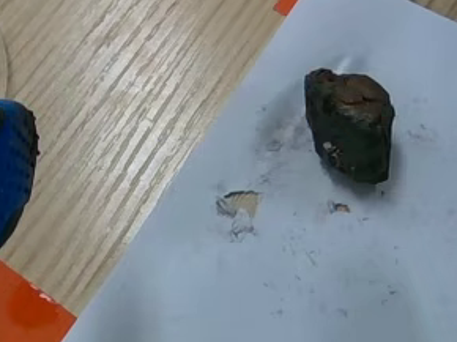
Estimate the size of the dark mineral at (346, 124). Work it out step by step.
True size ≈ 2.3 cm
Endpoints: (342, 176), (351, 75)
Size in the image = √((351 − 342)² + (176 − 75)²) = 101 px
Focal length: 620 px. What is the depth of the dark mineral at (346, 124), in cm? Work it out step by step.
Depth = focal length × true size / size in the image = 620 × 2.3 / 101 = 14.1 cm
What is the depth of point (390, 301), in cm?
13.6
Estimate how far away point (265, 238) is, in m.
0.15
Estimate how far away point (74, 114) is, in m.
0.17
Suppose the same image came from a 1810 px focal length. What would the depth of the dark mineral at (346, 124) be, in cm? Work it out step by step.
Depth = focal length × true size / size in the image = 1810 × 2.3 / 101 = 41.2 cm
